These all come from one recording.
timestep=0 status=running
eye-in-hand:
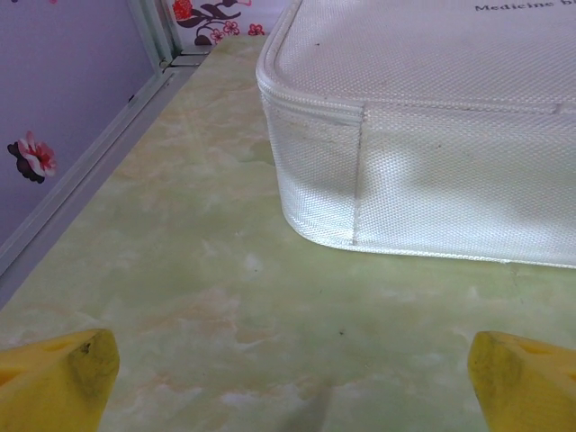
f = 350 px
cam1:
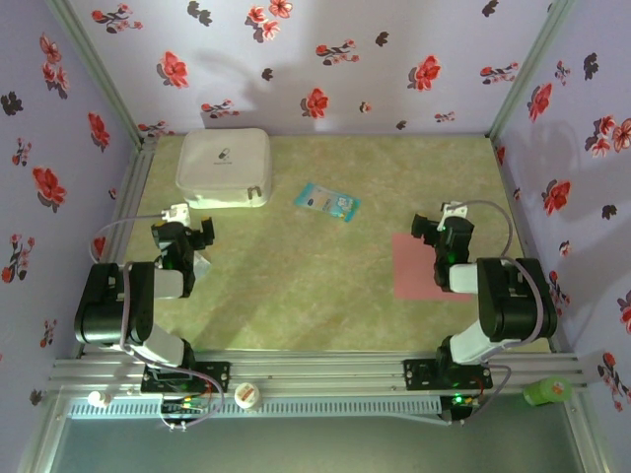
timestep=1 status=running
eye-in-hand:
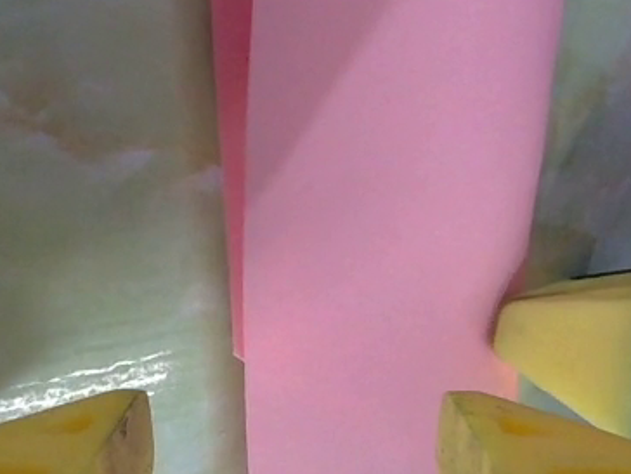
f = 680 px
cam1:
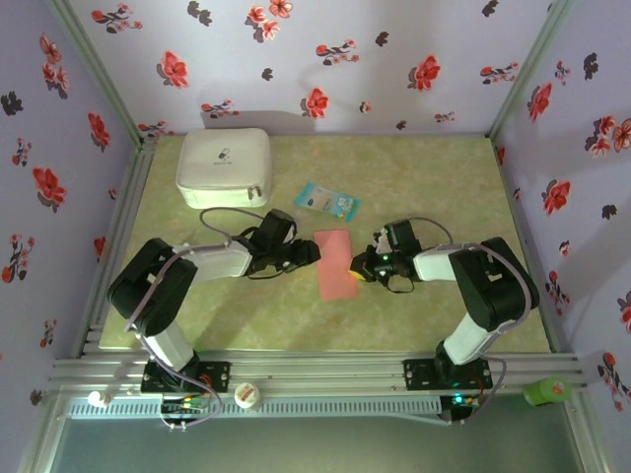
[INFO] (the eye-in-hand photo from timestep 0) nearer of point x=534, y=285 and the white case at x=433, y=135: The white case at x=433, y=135.
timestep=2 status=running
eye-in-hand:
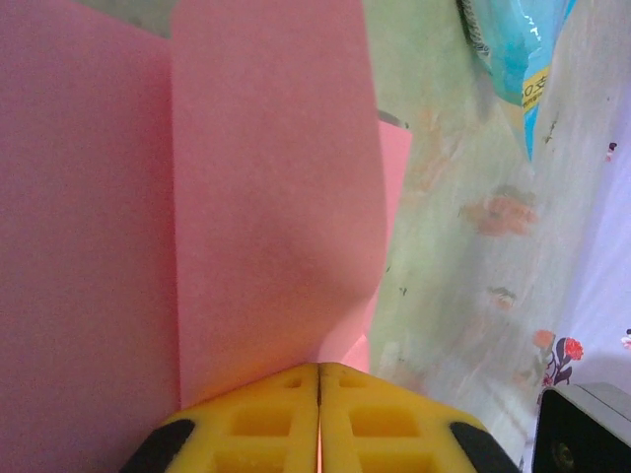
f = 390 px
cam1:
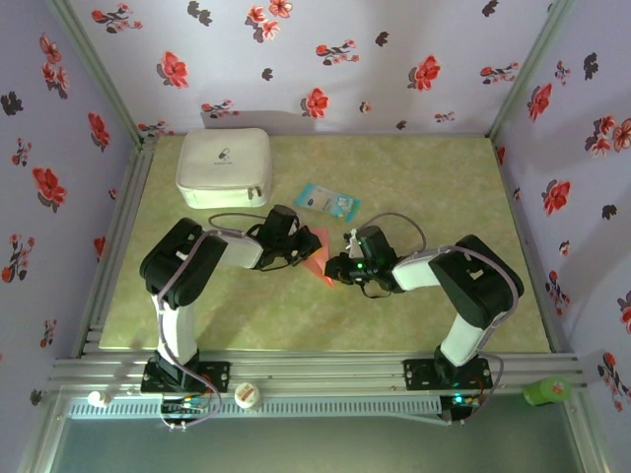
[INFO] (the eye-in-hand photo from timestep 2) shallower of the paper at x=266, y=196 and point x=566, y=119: The paper at x=266, y=196.
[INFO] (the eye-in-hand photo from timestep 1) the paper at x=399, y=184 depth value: 15.0 centimetres.
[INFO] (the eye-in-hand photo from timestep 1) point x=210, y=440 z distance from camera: 13.1 centimetres.
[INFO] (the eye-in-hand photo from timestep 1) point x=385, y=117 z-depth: 14.2 centimetres.
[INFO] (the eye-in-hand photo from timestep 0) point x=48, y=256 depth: 21.9 centimetres.
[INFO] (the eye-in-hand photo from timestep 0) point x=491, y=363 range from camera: 8.4 centimetres.
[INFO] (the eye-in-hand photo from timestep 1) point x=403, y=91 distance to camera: 14.4 centimetres.
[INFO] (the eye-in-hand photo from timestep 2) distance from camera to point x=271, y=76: 6.6 centimetres.
